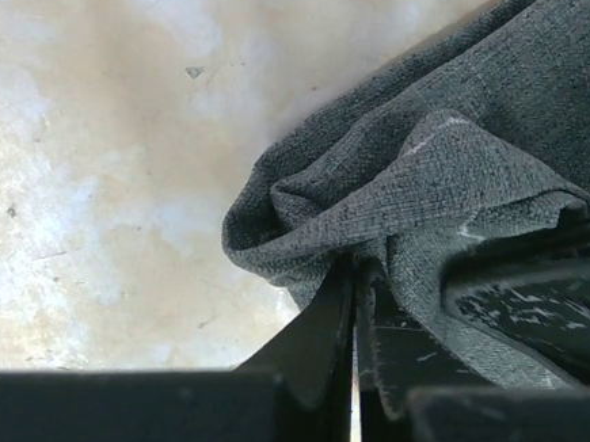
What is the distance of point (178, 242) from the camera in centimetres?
17.7

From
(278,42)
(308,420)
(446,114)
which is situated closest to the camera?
(308,420)

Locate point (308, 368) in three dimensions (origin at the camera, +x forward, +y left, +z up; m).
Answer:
(0.081, -0.002, -0.020)

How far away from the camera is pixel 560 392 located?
0.032 metres

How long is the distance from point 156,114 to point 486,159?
0.293 feet

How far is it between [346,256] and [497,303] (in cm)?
4.2

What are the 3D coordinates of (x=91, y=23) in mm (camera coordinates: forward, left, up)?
(155, 52, 51)

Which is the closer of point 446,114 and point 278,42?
point 446,114

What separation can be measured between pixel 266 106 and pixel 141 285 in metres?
0.065

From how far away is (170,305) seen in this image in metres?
0.183

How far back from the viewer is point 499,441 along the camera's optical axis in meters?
0.031

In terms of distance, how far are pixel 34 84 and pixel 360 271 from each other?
0.324ft

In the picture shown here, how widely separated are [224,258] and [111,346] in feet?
0.146

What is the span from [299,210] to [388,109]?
38mm

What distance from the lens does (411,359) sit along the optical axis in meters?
0.083

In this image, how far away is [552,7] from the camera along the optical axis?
0.487ft

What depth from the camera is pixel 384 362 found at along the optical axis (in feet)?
0.270

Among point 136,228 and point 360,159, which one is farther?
point 136,228

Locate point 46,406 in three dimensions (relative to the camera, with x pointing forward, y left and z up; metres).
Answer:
(0.035, 0.014, -0.010)

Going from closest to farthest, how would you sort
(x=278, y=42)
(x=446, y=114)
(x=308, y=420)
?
(x=308, y=420) → (x=446, y=114) → (x=278, y=42)

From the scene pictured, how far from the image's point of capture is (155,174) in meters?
0.169

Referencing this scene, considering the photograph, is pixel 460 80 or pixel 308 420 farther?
pixel 460 80

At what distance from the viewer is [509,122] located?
158 mm
